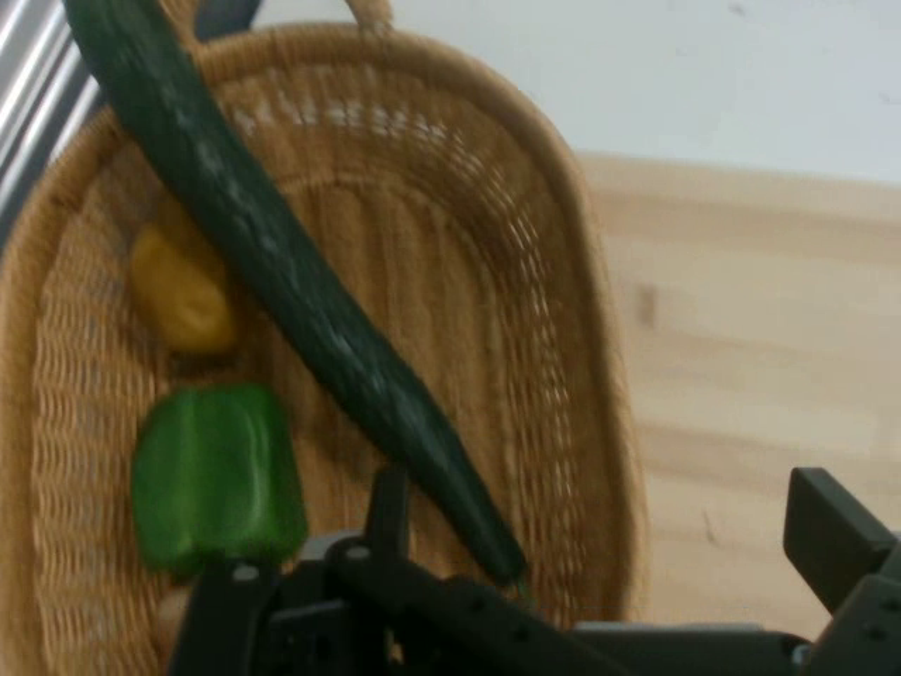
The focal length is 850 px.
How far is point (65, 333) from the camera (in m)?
0.41
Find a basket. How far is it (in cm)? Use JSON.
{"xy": [442, 197], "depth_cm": 43.6}
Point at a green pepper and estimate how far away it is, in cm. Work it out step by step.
Position in the image: (217, 493)
Edge pixels: (133, 491), (295, 464)
Apparent size = sqrt((295 - 133)**2 + (491 - 464)**2) = 164 px
Physical size ~ 6.6 cm
Depth = focal length * physical size / apparent size = 850 * 6.6 / 164 = 34.2 cm
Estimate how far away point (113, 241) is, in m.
0.43
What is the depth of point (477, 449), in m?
0.40
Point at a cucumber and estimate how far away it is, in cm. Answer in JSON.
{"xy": [158, 95], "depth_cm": 35.3}
